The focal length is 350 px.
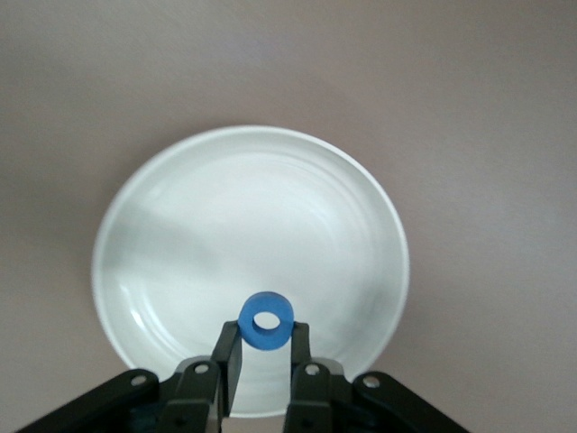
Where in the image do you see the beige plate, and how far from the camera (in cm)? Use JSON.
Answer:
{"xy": [181, 234], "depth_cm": 22.9}

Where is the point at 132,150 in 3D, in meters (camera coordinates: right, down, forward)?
(-0.100, -0.043, 0.220)

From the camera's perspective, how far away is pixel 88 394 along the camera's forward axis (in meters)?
0.102

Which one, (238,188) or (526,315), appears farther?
(526,315)

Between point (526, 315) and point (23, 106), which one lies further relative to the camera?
point (526, 315)

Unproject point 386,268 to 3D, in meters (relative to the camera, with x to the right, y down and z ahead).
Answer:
(0.065, 0.034, 0.238)

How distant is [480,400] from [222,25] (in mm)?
348

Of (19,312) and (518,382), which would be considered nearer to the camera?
(19,312)

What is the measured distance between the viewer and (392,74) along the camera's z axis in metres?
0.227

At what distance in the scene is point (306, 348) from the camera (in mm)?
135

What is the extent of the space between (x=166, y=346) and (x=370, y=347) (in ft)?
0.469

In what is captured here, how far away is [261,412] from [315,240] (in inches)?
5.07

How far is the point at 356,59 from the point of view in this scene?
22.2 cm

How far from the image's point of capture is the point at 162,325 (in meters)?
0.241

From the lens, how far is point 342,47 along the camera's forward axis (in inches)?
8.64

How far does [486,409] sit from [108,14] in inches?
15.91

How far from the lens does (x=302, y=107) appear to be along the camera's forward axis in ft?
0.739

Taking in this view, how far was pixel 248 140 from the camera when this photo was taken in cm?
20.8
